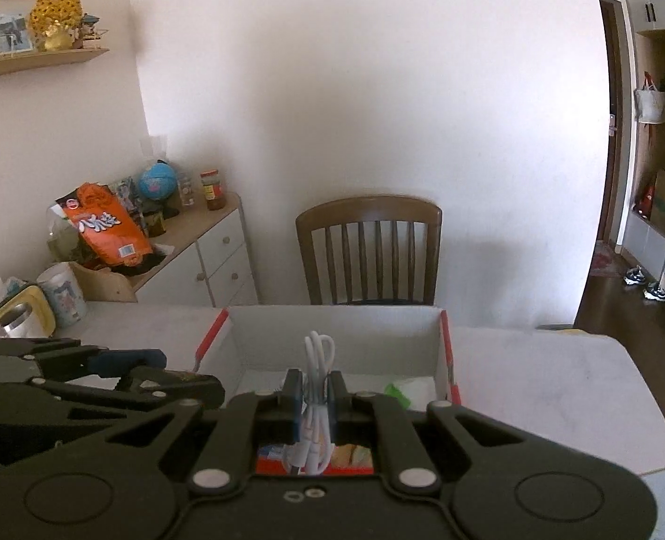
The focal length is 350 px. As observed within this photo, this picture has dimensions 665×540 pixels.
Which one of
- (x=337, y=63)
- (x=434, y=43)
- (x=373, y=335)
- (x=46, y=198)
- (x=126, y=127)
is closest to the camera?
(x=373, y=335)

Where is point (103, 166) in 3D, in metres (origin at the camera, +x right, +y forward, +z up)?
(-0.743, 0.935, 0.357)

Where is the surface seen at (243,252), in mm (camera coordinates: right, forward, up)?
(-320, 1235, 66)

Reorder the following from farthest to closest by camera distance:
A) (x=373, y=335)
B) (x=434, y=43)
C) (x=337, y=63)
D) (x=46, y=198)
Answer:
(x=337, y=63) → (x=434, y=43) → (x=46, y=198) → (x=373, y=335)

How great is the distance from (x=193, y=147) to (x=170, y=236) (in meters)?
0.372

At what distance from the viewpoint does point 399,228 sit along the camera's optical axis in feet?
3.642

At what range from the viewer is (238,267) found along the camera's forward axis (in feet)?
3.944

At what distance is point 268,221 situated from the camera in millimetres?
1222

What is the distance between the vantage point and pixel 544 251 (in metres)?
1.056

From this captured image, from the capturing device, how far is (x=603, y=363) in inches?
15.77

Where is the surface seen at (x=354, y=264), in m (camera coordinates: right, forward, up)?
(0.072, 1.164, 0.020)

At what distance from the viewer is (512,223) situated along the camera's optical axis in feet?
3.419

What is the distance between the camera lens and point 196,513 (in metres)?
0.043

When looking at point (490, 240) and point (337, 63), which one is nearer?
point (337, 63)

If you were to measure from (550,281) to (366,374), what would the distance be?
3.276 ft

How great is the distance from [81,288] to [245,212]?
0.654 meters

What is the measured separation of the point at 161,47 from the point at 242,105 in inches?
16.43

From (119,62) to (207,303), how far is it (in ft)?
3.081

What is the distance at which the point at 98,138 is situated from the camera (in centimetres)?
89.3

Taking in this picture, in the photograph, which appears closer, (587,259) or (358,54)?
(358,54)

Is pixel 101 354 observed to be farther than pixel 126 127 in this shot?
No

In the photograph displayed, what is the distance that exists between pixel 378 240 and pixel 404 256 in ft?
0.331

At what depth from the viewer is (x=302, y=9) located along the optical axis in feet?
2.778
